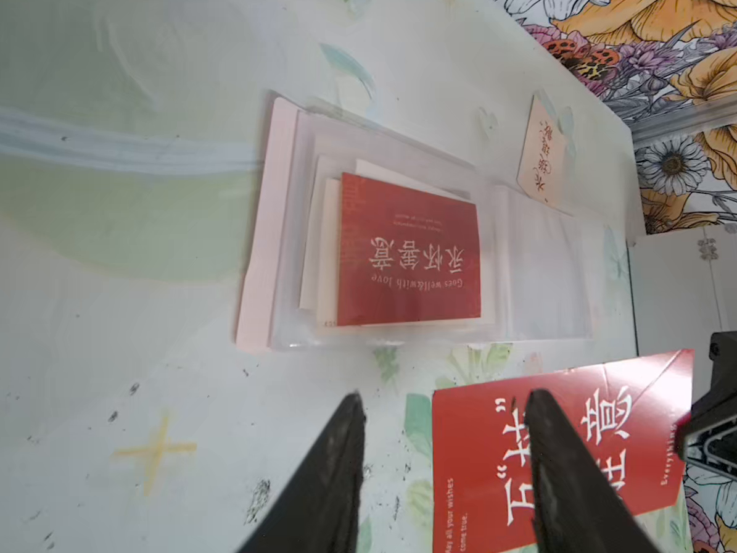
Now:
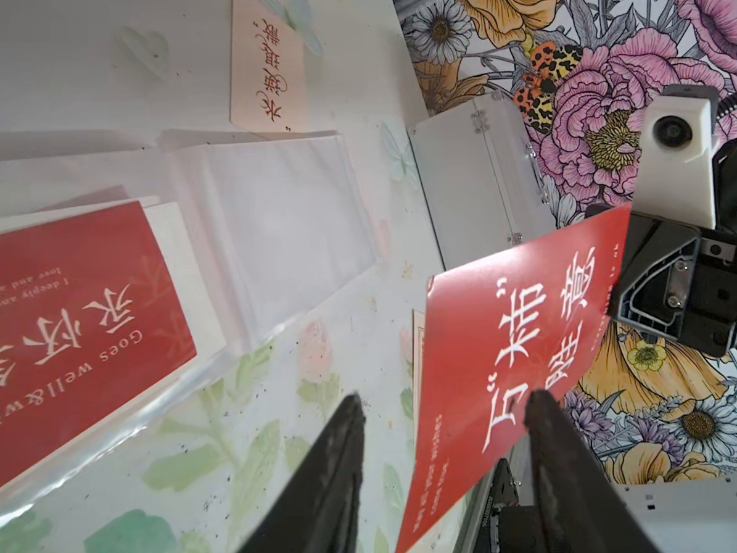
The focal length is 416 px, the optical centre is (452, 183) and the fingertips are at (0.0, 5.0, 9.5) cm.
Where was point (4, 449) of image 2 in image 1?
[405, 303]
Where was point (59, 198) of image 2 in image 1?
[445, 185]
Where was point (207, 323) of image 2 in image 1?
[488, 302]
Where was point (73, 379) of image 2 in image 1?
[433, 287]
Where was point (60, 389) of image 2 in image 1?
[428, 288]
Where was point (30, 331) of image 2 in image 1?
[426, 248]
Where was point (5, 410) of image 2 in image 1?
[410, 283]
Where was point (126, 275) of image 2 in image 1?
[463, 243]
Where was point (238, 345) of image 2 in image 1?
[497, 328]
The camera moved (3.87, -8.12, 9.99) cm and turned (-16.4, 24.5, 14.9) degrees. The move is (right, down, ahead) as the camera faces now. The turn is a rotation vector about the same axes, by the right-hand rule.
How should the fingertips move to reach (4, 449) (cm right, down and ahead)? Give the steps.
Match in image 1: (405, 303)
Lens distortion: small
With the camera's turn undone = (405, 303) rotated by (16.4, -24.5, -14.9) degrees = (233, 221)
Shift in x = 233 - 4 = 229 px
Pixels from centre = 233 - 452 = -219 px
Depth = (focal length · move right - pixels from centre · move ahead) / shift = (416 · 3.87 - (-219) · 9.99) / 229 = (1609.92 - (-2187.81)) / 229 = 3797.73 / 229 = 16.6 cm
Right of the camera ≈ -17.9 cm
Down from the camera ≈ 10.0 cm
From the fingertips = (right, down, depth) - fingertips = (-17.9, 10.0, 16.6) - (0.0, 5.0, 9.5) = (-17.9, 5.0, 7.1) cm
Would closing now pinch that exact spot? no
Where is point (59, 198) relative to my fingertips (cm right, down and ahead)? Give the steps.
Match in image 1: (445, 185)
Lens distortion: small
With the camera's turn undone = (445, 185) rotated by (16.4, -24.5, -14.9) degrees = (234, 84)
Shift in x = 234 - 59 = 175 px
Pixels from centre = 234 - 452 = -218 px
Depth = (focal length · move right - pixels from centre · move ahead) / shift = (416 · 3.87 - (-218) · 9.99) / 175 = (1609.92 - (-2177.82)) / 175 = 3787.74 / 175 = 21.6 cm
Right of the camera = (x - centre x) · depth / focal length = (59 - 452) · 21.6 / 416 = -20.4 cm
Down from the camera = (y - centre y) · depth / focal length = (198 - 183) · 21.6 / 416 = 0.8 cm
From the fingertips = (right, down, depth) - fingertips = (-20.4, 0.8, 21.6) - (0.0, 5.0, 9.5) = (-20.4, -4.2, 12.1) cm
Would closing now pinch that exact spot? no
